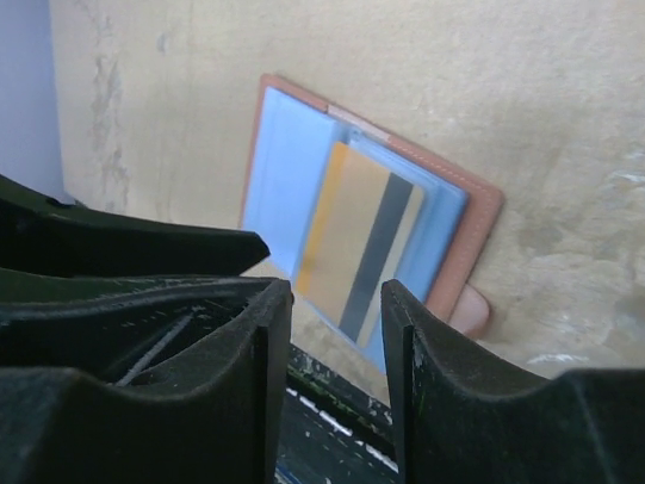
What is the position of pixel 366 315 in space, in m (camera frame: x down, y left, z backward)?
(0.036, -0.022, -0.232)

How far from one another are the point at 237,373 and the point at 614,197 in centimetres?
13.0

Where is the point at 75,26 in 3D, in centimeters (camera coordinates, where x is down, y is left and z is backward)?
(-23.9, 27.4, -52.3)

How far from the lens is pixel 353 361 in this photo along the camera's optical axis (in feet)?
0.82

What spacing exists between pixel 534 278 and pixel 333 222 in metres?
0.10

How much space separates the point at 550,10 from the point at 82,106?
0.53 meters

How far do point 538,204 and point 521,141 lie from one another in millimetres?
23

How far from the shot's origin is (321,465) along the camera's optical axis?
277 millimetres

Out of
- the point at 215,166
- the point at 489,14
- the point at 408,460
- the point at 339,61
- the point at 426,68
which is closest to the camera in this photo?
the point at 408,460

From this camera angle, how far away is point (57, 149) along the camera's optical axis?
65.9cm

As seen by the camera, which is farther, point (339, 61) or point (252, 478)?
point (339, 61)

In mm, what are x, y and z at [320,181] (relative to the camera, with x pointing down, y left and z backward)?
(-31, 1, -240)

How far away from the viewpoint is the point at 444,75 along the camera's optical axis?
0.604 feet

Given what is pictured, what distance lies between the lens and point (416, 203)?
0.20 m

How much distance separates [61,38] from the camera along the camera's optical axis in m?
0.57

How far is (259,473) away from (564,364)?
0.406 feet

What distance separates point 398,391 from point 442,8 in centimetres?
15.0

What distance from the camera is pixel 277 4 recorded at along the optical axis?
10.08 inches

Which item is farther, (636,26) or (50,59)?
(50,59)

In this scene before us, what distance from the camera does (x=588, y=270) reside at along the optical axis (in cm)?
15.2

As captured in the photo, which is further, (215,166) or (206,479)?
(215,166)

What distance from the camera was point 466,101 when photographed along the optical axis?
17.8 centimetres

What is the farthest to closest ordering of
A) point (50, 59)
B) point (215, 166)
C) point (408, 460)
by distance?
point (50, 59)
point (215, 166)
point (408, 460)
